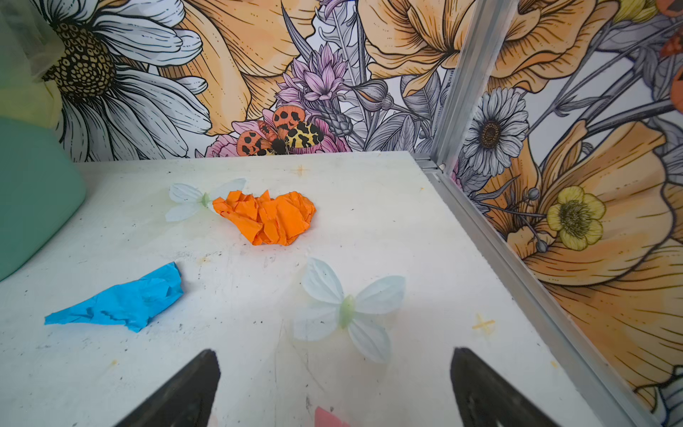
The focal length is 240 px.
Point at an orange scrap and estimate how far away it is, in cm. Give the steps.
Pixel: (271, 221)
Edges: (225, 218), (311, 218)
Span in pixels = 311 - 225 = 86 px
Physical span ≈ 9.7 cm
Distance from the camera = focal length · physical span / span in pixels = 240 · 9.7 / 86 = 27.1 cm
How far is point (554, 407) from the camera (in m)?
0.174
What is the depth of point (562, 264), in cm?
28.1
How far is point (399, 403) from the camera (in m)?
0.173
